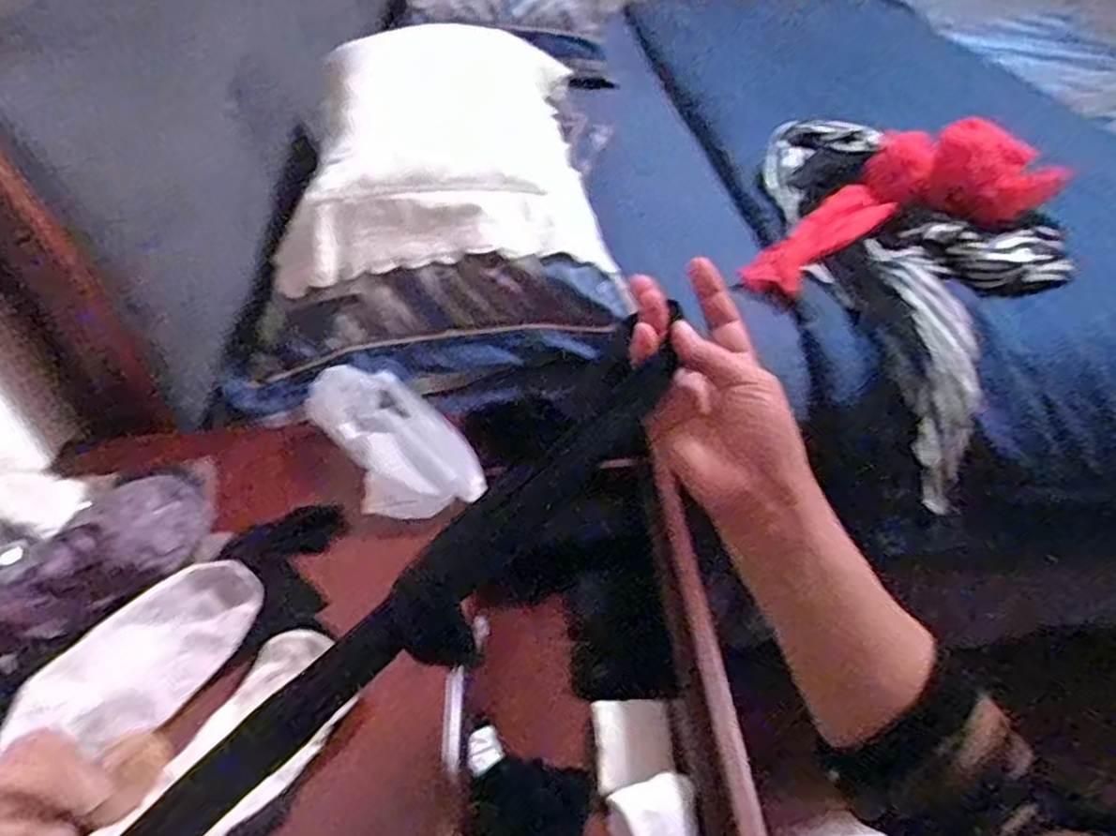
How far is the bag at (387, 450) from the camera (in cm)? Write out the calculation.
Edge pixels: (341, 364), (432, 517)
True span ≈ 17.4 cm
Span in pixels = √((432 - 341)² + (517 - 364)²) = 178 px
Focal length ≈ 750 px
Depth = focal length × true span / span in pixels = 750 × 17.4 / 178 = 73.3 cm
